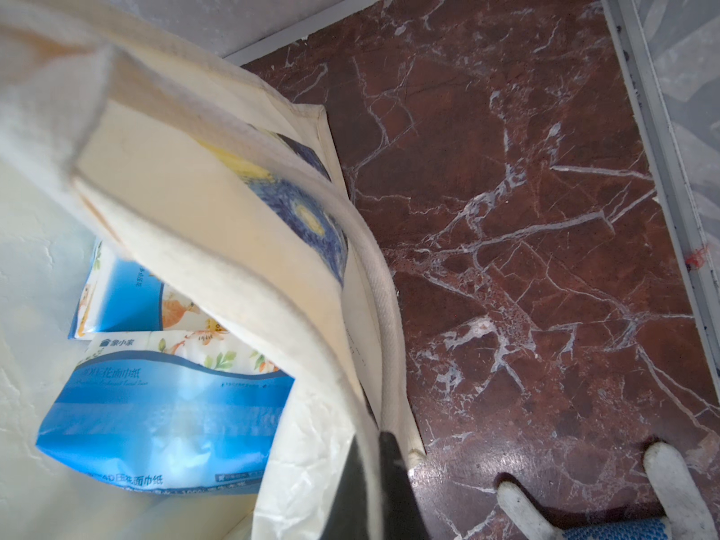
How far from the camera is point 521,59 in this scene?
290 mm

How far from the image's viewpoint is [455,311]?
303mm

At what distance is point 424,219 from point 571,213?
13.8 cm

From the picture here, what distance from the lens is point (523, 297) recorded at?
28.9 cm

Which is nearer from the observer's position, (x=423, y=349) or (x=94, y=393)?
(x=94, y=393)

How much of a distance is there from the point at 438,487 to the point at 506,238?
24.6 cm

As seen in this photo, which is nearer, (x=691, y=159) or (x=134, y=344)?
(x=134, y=344)

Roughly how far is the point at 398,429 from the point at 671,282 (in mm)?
276

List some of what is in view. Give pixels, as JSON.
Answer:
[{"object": "canvas bag", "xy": [210, 223]}]

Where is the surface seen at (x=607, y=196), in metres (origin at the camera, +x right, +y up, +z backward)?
(0.231, 0.064, -0.273)

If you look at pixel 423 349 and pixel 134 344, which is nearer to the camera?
pixel 134 344

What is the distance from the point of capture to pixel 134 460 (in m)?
0.17

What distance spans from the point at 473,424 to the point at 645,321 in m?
0.18

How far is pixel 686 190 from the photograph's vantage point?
0.30m

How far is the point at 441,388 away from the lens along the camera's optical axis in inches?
12.06

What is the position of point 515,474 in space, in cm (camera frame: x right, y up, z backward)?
(15.3, -18.7, -29.0)

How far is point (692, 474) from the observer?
25.7 cm

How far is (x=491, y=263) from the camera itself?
296 millimetres
